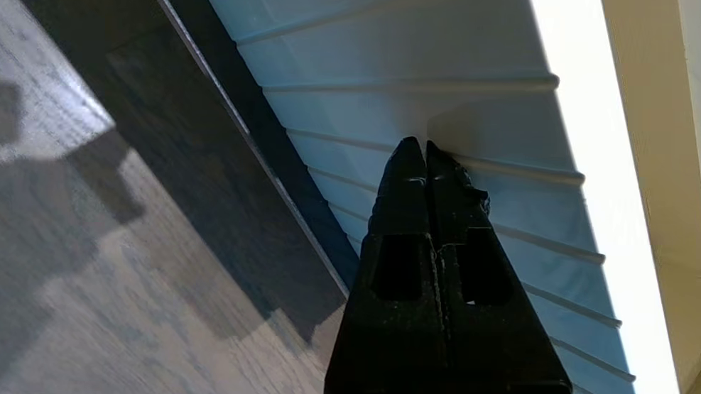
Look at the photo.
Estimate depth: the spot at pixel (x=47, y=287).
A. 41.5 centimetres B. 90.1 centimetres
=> A.
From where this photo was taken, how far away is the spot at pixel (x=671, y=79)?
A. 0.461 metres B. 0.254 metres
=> B.
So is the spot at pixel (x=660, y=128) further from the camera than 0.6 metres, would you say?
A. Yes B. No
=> B.
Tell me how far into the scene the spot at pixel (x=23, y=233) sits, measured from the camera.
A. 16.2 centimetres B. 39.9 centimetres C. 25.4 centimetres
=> B.
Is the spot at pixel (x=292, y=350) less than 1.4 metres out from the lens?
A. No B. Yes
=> B.
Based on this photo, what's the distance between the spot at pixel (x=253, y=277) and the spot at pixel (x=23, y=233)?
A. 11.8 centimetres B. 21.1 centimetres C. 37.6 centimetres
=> B.
